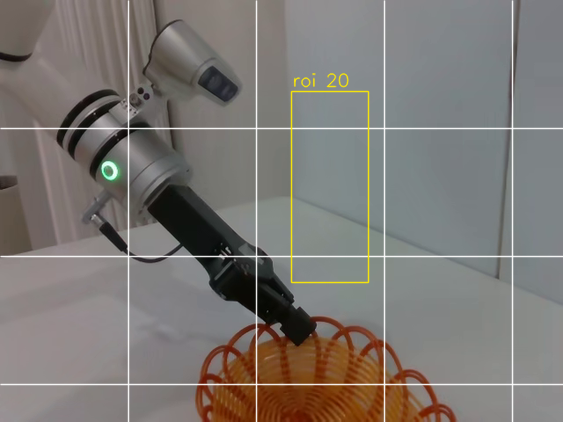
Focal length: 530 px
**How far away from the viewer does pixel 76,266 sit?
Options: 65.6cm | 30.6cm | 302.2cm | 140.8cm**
65.6cm

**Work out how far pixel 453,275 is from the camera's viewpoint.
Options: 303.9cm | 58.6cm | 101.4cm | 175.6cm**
58.6cm

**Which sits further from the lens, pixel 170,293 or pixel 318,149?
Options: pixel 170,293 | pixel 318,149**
pixel 318,149

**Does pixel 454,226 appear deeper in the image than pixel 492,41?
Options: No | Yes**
Yes

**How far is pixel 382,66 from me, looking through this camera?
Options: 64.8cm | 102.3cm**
64.8cm

